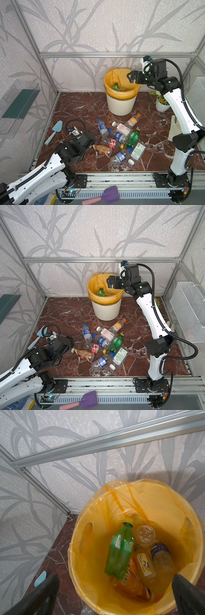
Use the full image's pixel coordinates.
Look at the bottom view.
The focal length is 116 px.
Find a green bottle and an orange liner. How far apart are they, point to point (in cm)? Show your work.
Green bottle: at (120, 552), depth ≈ 31.9 cm
Orange liner: at (158, 502), depth ≈ 30.0 cm
Difference across the image ≈ 16.0 cm
Depth difference = 31.9 - 30.0 = 1.9 cm
Total distance = √(difference across the image² + depth difference²) = √(16.0² + 1.9²) = 16.1 cm
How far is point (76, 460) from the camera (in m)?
0.441
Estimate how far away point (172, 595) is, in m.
0.154
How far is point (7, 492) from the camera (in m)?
0.574
